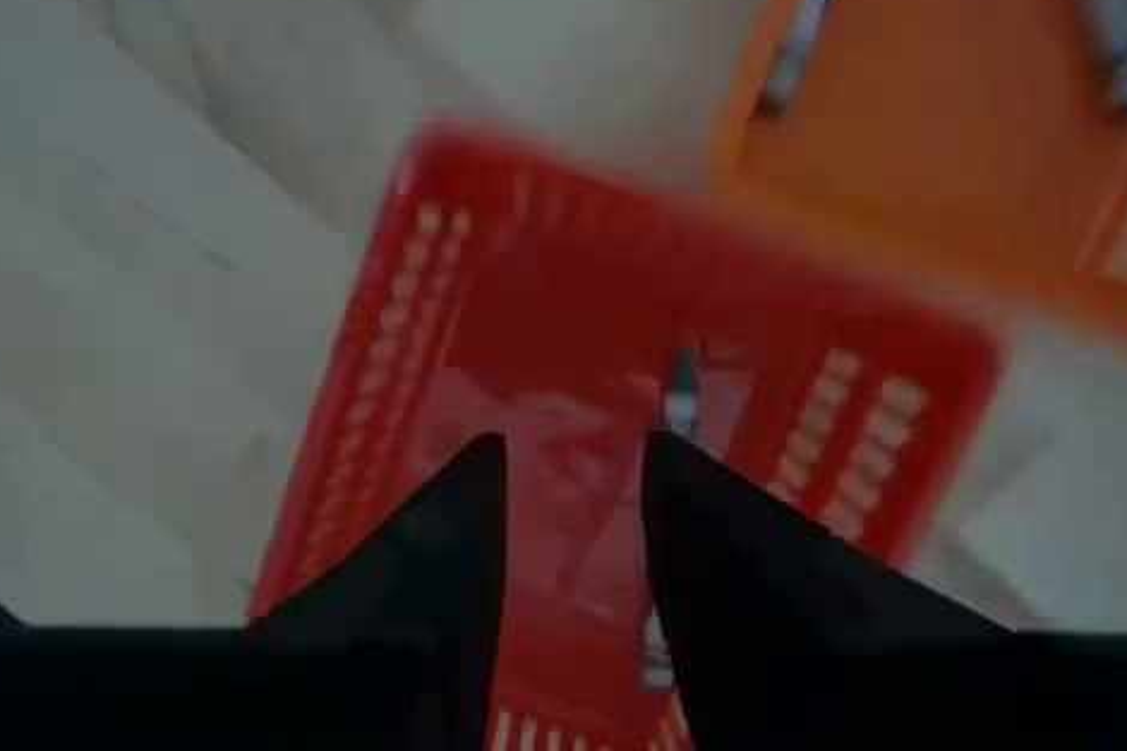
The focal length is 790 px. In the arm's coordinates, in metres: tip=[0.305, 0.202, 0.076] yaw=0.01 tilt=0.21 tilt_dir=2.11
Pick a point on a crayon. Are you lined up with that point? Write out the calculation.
Crayon: pixel (682, 387)
Where the gripper would land: (586, 337)
Gap right in the image ≈ 0.023 m
Gap up in the image ≈ -0.011 m
Image right, in the arm's axes = (cos(yaw), sin(yaw)) = (cos(0.01), sin(0.01)) = (1.000, 0.010)
Image up, in the arm's axes = (-sin(yaw), cos(yaw)) = (-0.010, 1.000)
Move = gap right · image right + gap up · image up = 0.023 · (1.000, 0.010) + (-0.011) · (-0.010, 1.000) = (0.023, -0.011) m
New position = tip + move = (0.305, 0.202) + (0.023, -0.011) = (0.328, 0.191) m
Distance to move = √(0.023² + (-0.011)²) = 0.025 m
Lined up (within 0.02 m)? 0.025 ≥ 0.02, so no
